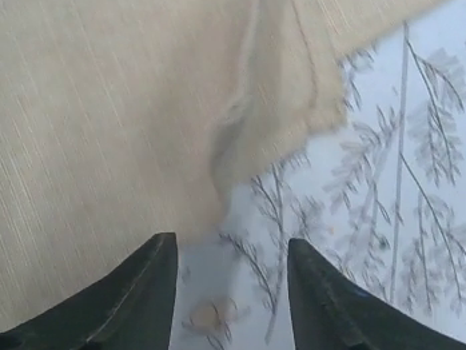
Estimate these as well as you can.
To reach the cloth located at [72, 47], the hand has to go left.
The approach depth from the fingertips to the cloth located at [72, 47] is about 52 millimetres.
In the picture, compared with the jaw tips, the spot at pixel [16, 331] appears lower.
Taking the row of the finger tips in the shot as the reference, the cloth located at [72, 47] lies above it.
